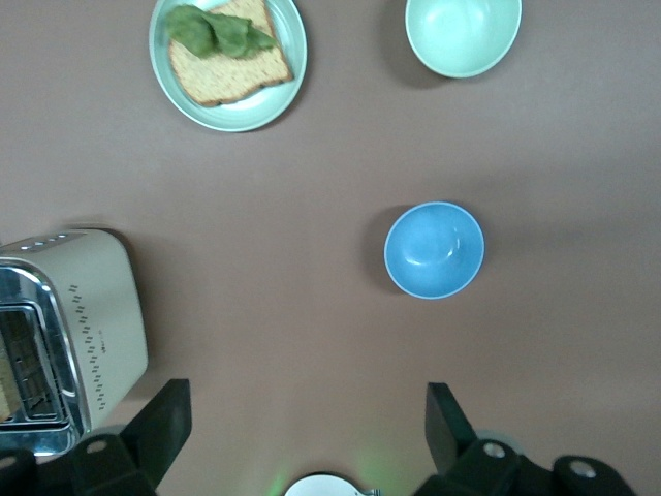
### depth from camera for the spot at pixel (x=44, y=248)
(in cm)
47.1

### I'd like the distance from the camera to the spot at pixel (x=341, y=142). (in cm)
55.5

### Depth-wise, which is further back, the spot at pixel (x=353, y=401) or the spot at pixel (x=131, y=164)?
spot at pixel (x=353, y=401)

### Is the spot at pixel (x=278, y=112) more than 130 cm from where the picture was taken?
No.

